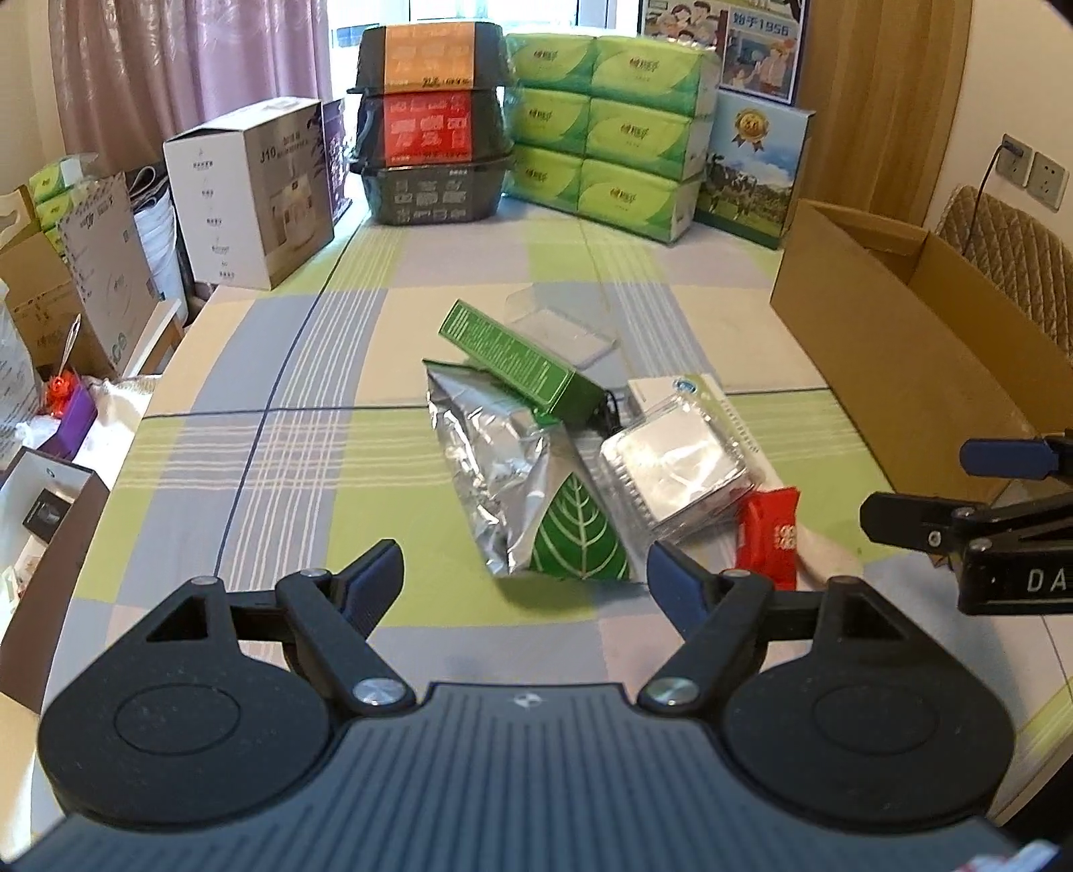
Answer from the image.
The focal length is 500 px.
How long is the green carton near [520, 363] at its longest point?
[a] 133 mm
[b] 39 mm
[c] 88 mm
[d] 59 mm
[a] 133 mm
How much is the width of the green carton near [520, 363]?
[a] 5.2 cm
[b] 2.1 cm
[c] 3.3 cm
[c] 3.3 cm
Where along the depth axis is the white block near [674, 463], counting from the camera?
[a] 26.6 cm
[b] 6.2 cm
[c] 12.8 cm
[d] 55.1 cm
[a] 26.6 cm
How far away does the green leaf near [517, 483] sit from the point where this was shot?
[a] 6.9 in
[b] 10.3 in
[b] 10.3 in
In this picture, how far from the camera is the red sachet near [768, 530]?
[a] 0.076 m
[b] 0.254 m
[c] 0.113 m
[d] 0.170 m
[b] 0.254 m
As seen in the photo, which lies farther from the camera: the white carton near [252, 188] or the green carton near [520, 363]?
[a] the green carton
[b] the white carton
[b] the white carton
